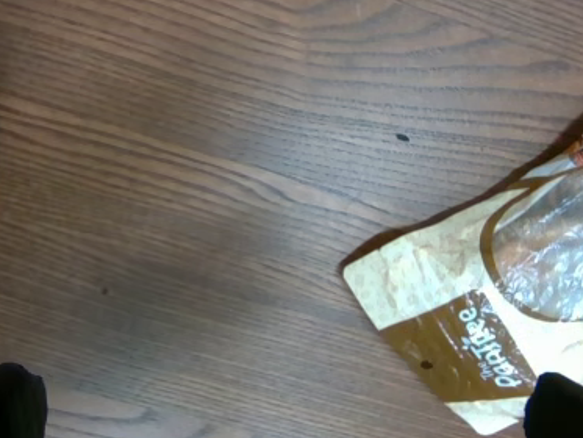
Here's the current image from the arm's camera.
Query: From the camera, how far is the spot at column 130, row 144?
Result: 29.9cm.
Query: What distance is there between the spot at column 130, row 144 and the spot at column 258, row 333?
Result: 13.9cm.
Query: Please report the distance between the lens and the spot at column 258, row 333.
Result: 31.7cm.
